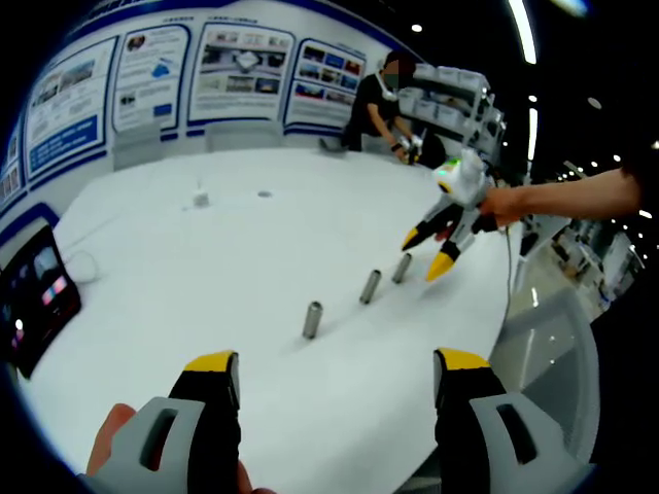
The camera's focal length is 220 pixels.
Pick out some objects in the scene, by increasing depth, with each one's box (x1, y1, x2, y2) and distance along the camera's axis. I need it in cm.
1. silver metal cylinder: [303, 302, 323, 340]; 21.4 cm
2. silver metal cylinder: [359, 270, 381, 305]; 28.0 cm
3. silver metal cylinder: [392, 253, 412, 284]; 33.4 cm
4. white poster board: [284, 39, 367, 129]; 190.5 cm
5. white storage bin: [437, 105, 465, 133]; 191.4 cm
6. white storage bin: [415, 100, 439, 121]; 207.7 cm

